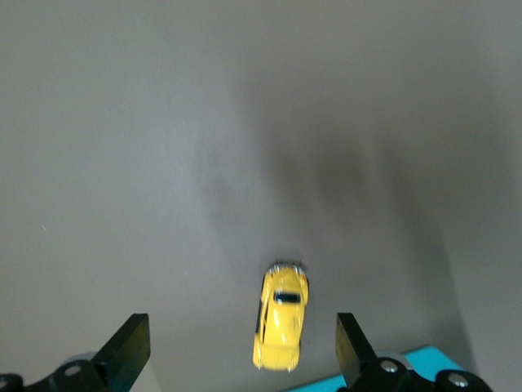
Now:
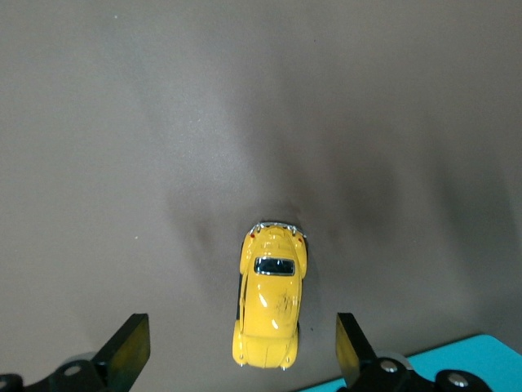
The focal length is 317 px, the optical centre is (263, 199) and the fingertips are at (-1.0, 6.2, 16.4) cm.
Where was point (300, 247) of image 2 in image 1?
[304, 284]
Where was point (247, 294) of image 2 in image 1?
[267, 316]
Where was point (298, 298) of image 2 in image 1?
[301, 319]
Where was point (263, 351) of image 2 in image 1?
[275, 357]
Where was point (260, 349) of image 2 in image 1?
[273, 355]
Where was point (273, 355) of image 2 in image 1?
[282, 360]
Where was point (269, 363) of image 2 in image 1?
[279, 366]
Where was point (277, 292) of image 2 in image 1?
[287, 315]
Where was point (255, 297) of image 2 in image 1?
[272, 319]
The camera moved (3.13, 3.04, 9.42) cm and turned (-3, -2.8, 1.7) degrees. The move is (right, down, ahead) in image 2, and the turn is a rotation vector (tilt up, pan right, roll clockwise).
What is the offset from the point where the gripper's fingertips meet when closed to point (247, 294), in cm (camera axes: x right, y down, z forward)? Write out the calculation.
In image 1: (267, 316)
Lens distortion: small
Without the rotation = (267, 316) rotated by (3, 2.8, -1.7) degrees = (285, 297)
Shift in x = 285 - 247 = 38 px
Pixels from centre = 285 - 263 = 22 px
Depth = (focal length * move right - pixels from centre * move ahead) / shift = (317 * 3.13 - 22 * 9.42) / 38 = (992.21 - 207.24) / 38 = 784.97 / 38 = 20.7 cm
Right of the camera = (x - centre x) * depth / focal length = (247 - 263) * 20.7 / 317 = -1.0 cm
Down from the camera = (y - centre y) * depth / focal length = (294 - 199) * 20.7 / 317 = 6.2 cm
From the fingertips = (right, down, depth) - fingertips = (-1.0, 6.2, 20.7) - (-1.0, 6.2, 16.4) = (0.0, 0.0, 4.3) cm
Between the fingers? no
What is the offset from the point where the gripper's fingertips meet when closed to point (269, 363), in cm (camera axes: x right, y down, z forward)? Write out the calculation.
In image 1: (279, 366)
Lens distortion: small
Without the rotation = (279, 366) rotated by (3, 2.8, -1.7) degrees = (299, 345)
Shift in x = 299 - 269 = 30 px
Pixels from centre = 299 - 263 = 36 px
Depth = (focal length * move right - pixels from centre * move ahead) / shift = (317 * 3.13 - 36 * 9.42) / 30 = (992.21 - 339.12) / 30 = 653.09 / 30 = 21.8 cm
Right of the camera = (x - centre x) * depth / focal length = (269 - 263) * 21.8 / 317 = 0.4 cm
Down from the camera = (y - centre y) * depth / focal length = (363 - 199) * 21.8 / 317 = 11.3 cm
From the fingertips = (right, down, depth) - fingertips = (0.4, 11.3, 21.8) - (-1.0, 6.2, 16.4) = (1.4, 5.1, 5.4) cm
Between the fingers? no
